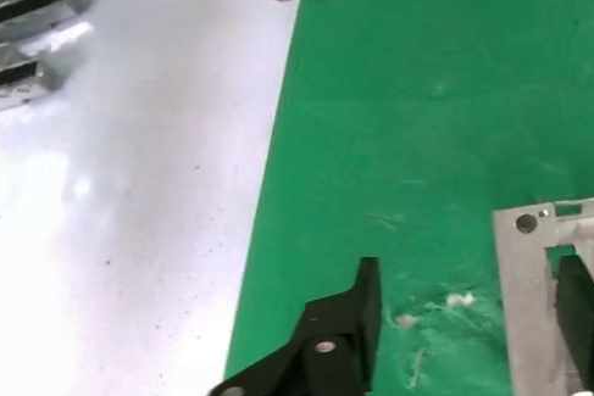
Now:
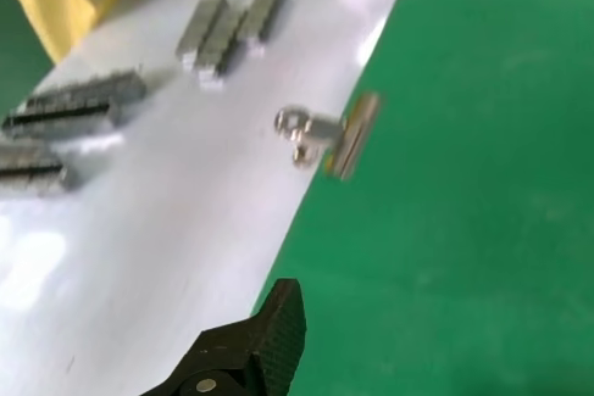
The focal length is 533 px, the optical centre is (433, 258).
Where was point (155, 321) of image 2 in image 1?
[177, 202]
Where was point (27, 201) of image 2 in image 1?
[14, 109]
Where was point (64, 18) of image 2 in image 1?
out of view
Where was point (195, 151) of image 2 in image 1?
[169, 21]
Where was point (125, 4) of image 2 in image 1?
out of view
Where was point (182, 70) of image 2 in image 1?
out of view
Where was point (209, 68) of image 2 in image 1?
out of view
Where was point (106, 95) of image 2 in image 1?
out of view
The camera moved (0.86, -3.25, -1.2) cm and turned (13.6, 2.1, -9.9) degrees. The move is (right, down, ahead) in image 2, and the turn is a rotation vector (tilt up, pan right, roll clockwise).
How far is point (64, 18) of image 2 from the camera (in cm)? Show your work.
In image 1: out of view, so can't triangulate
Depth by eye ≈ 68.5 cm
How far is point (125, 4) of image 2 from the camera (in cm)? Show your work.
In image 1: out of view, so can't triangulate
Depth by eye ≈ 71.1 cm
